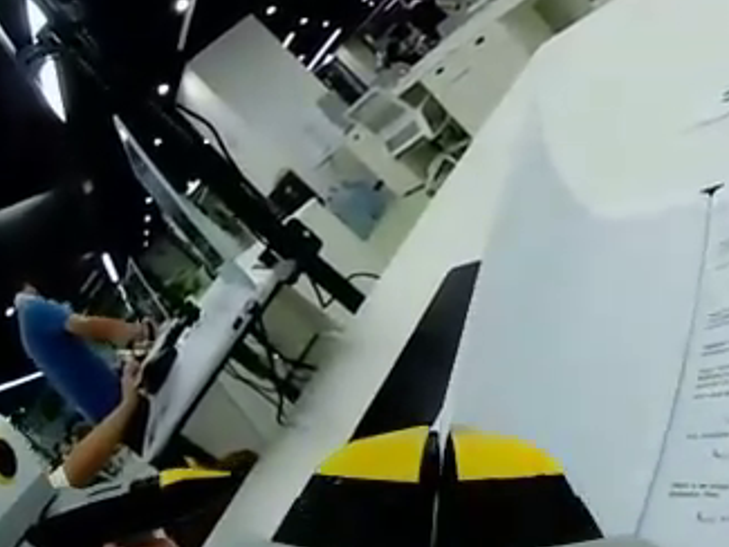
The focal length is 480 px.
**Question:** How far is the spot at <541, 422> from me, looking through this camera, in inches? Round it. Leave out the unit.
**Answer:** 9

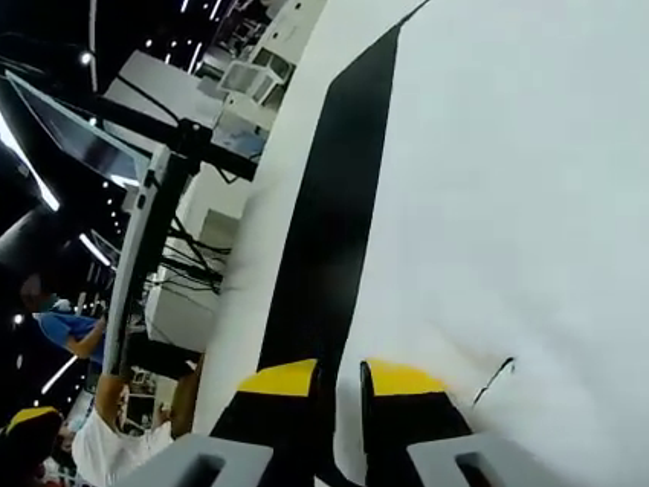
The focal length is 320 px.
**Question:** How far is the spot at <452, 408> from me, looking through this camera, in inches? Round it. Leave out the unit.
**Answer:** 3

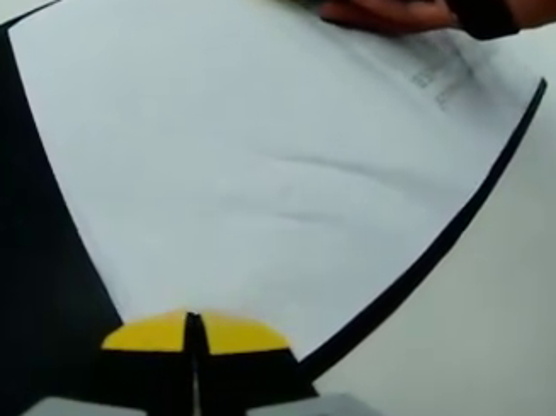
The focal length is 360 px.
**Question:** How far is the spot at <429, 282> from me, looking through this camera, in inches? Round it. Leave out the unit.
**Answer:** 6

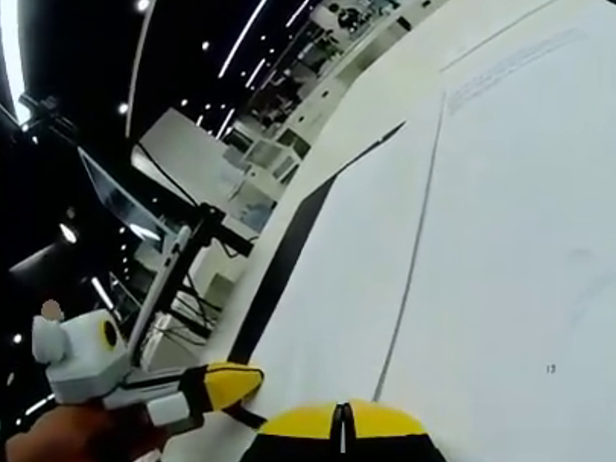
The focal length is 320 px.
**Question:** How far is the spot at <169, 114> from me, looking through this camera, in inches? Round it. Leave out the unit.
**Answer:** 182

